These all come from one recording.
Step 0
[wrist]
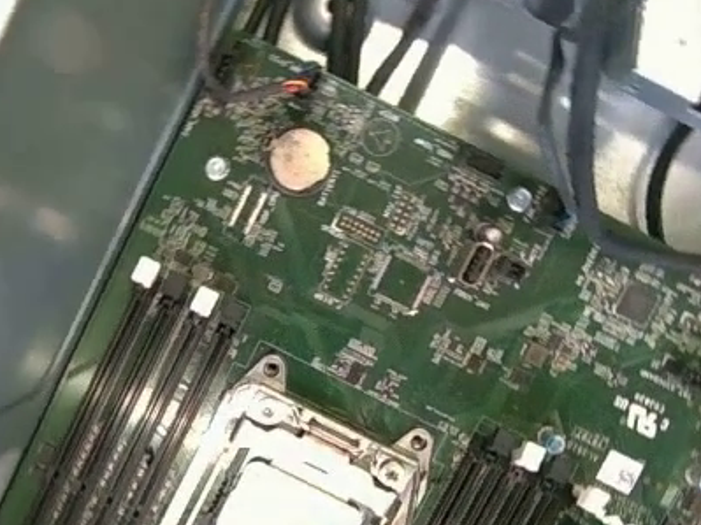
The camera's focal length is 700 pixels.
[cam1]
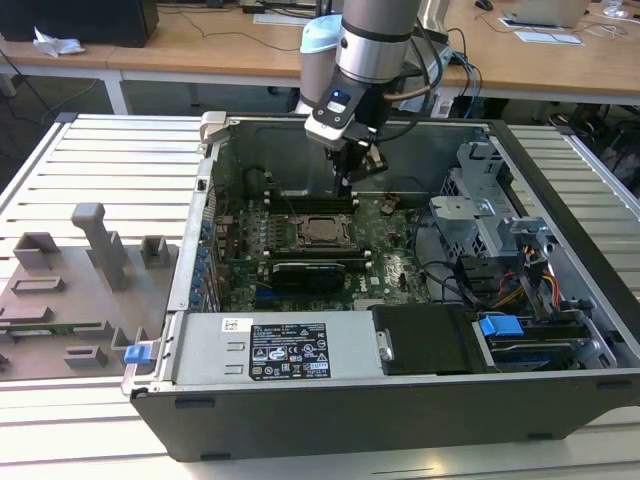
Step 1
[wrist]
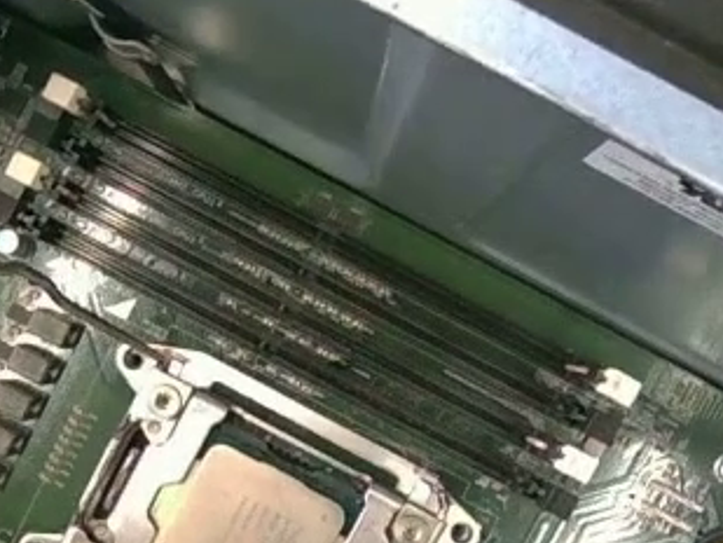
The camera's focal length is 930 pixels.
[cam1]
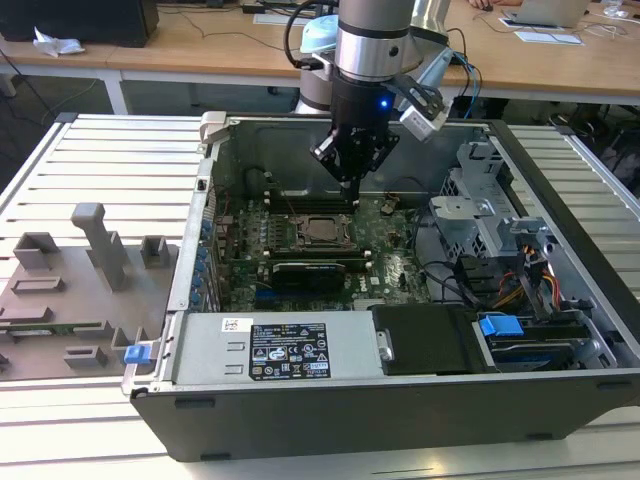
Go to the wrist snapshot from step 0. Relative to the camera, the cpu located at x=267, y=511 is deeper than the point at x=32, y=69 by 4.4 inches.
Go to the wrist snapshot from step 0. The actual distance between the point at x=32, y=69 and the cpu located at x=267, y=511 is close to 6.4 inches.
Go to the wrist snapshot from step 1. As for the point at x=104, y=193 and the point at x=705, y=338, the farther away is the point at x=104, y=193.
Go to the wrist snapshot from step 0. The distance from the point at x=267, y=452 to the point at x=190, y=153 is 4.0 inches.
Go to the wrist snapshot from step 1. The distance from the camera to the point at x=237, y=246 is 9.2 inches.
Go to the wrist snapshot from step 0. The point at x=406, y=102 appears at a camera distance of 9.9 inches.
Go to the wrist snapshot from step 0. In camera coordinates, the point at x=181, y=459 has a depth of 9.1 inches.
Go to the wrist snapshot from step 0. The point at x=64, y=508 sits 8.9 inches from the camera.
